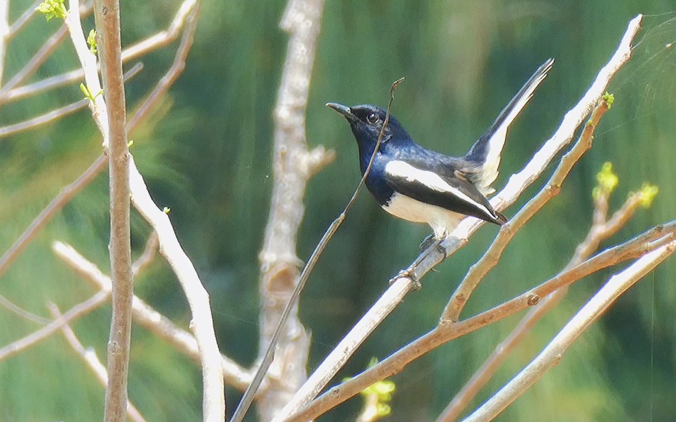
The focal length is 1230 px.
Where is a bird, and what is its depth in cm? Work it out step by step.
Pixel: (431, 169)
Endpoints: (362, 174), (498, 159)
Size in pixels = sqrt((498 - 362)**2 + (174 - 159)**2) = 137 px
Actual size ~ 10.3 cm
Distance = focal length * actual size / size in pixels = 1230 * 10.3 / 137 = 92.5 cm
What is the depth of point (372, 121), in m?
0.930
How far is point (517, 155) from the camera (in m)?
1.014
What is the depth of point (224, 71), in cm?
112.5
